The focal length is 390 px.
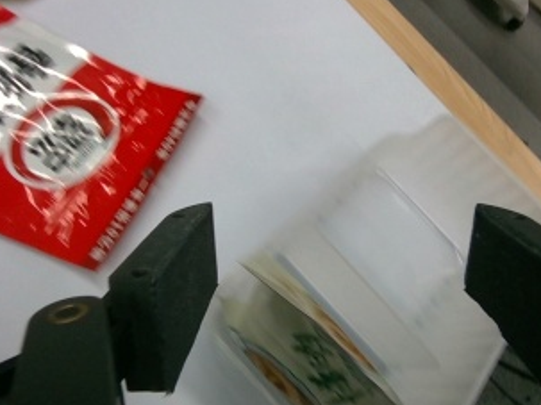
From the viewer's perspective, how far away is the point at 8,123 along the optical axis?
0.289 m

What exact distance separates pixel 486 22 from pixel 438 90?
4.766ft

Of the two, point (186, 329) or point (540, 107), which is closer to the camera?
point (186, 329)

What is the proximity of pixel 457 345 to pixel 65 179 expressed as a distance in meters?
0.312

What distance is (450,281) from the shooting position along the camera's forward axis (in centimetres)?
33.0

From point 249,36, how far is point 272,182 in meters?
0.159

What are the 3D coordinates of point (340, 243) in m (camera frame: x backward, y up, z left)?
(-0.320, -0.034, -0.059)

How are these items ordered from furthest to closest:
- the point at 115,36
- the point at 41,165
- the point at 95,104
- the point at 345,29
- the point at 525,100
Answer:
the point at 525,100 → the point at 345,29 → the point at 115,36 → the point at 95,104 → the point at 41,165

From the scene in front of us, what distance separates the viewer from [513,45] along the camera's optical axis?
5.036 ft

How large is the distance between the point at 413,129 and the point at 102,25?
0.304 meters

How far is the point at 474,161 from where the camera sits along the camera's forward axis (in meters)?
0.291

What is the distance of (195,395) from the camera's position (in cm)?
25.3

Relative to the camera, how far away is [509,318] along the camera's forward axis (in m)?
0.079

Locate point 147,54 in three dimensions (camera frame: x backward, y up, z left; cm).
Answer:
(-34.6, 12.8, 10.5)

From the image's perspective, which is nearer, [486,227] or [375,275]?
[486,227]

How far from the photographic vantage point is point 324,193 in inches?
13.16

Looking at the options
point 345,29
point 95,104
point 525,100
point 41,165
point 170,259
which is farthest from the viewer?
point 525,100

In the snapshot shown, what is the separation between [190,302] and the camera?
0.083 metres

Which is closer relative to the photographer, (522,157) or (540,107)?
(522,157)

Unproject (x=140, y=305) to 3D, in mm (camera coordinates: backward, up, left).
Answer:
(-67, -17, 22)

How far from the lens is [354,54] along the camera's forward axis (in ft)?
1.348

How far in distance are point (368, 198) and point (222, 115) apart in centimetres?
14.8

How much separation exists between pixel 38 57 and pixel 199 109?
12.2cm
